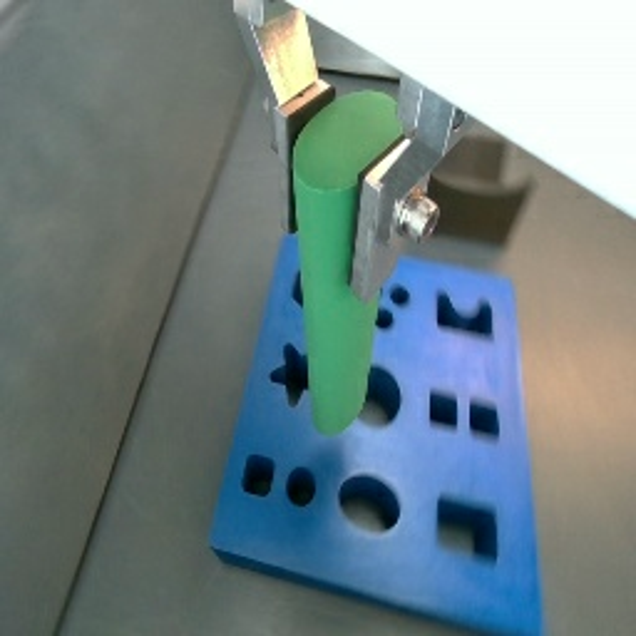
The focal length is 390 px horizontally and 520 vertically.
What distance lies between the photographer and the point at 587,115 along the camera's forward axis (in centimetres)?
6.2

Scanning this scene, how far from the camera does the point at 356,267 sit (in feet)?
0.44

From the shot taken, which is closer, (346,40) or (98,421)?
(98,421)

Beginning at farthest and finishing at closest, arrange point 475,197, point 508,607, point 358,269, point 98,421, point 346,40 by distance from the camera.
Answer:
point 346,40
point 475,197
point 98,421
point 508,607
point 358,269

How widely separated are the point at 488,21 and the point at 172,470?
34.7 centimetres

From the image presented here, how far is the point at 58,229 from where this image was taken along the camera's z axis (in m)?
0.34

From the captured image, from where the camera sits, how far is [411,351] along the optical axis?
13.32 inches

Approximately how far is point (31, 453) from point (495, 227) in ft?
1.55

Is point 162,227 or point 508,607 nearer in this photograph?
point 508,607

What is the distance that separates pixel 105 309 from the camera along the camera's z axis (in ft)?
1.18

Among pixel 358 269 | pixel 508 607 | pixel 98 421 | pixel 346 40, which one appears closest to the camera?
pixel 358 269

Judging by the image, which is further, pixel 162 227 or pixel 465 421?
pixel 162 227

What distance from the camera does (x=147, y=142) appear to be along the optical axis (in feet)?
1.40

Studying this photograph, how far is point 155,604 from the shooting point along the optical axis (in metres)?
0.30

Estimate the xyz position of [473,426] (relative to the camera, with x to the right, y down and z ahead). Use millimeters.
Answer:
(143, 69, 340)

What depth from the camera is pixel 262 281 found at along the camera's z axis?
17.03 inches

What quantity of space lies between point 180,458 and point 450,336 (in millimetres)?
256

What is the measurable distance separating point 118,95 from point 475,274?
15.42 inches

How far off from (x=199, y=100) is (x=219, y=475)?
0.36m

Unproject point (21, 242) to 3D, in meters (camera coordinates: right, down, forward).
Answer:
(-0.238, -0.049, 0.317)

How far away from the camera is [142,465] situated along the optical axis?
1.136 feet

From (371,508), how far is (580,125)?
299 millimetres

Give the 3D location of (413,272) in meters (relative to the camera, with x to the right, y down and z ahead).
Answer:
(0.100, -0.035, 0.376)
